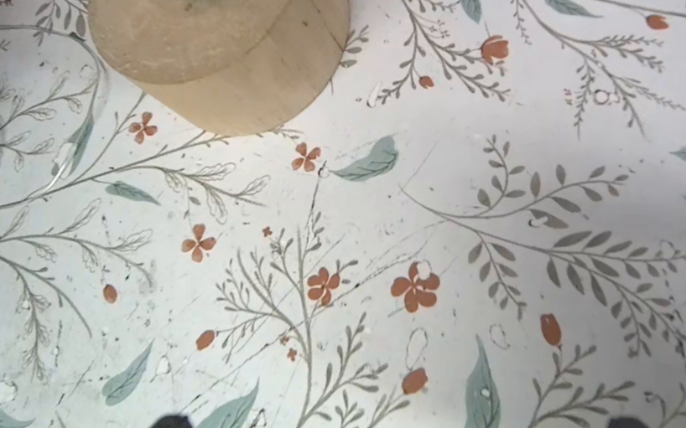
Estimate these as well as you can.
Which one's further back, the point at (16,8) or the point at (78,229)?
The point at (16,8) is the more distant one.
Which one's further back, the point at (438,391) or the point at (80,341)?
The point at (80,341) is the more distant one.
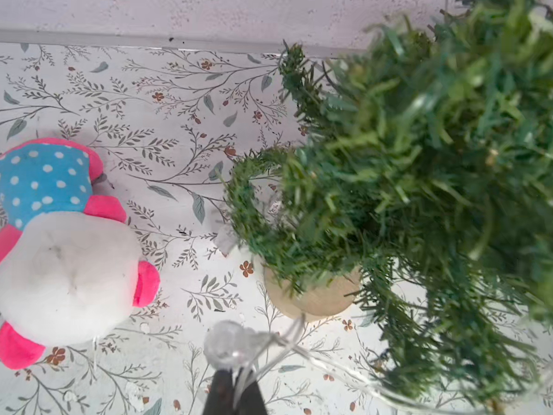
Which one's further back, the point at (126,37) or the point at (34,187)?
The point at (126,37) is the more distant one.
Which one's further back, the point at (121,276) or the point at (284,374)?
The point at (284,374) is the more distant one.
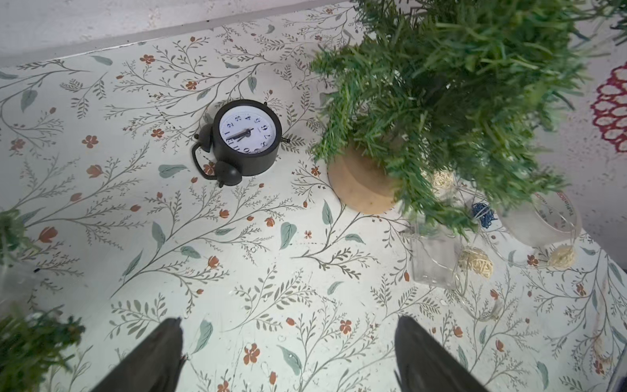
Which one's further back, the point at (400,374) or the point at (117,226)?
The point at (117,226) is the more distant one.
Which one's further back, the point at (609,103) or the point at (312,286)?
The point at (609,103) is the more distant one.
